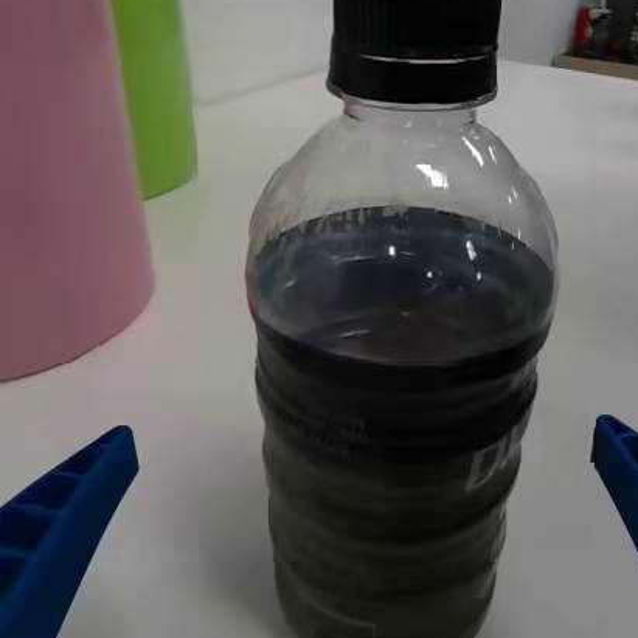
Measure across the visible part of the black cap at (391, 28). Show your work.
Physical size ~ 2.8 cm
Opposite edges: (334, 25), (497, 35)
Size in the image = sqrt((497 - 334)**2 + (35 - 25)**2) = 163 px
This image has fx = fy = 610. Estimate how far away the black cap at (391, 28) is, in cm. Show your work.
Depth = focal length * physical size / size in the image = 610 * 2.8 / 163 = 10.5 cm
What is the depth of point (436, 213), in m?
0.110
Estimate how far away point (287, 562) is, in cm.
16.3
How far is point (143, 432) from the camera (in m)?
0.257
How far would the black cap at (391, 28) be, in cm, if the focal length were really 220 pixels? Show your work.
Depth = focal length * physical size / size in the image = 220 * 2.8 / 163 = 3.8 cm
